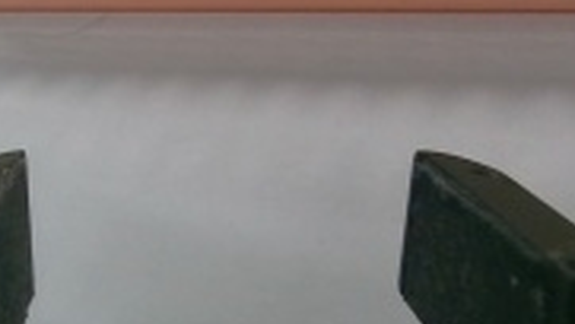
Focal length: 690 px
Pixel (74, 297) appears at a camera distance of 5.7 inches.
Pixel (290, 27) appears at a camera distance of 7.6 inches.
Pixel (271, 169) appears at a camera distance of 6.4 inches.
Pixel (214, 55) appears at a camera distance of 7.4 inches.
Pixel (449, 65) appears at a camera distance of 7.1 inches.
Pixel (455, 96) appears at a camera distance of 6.8 inches.
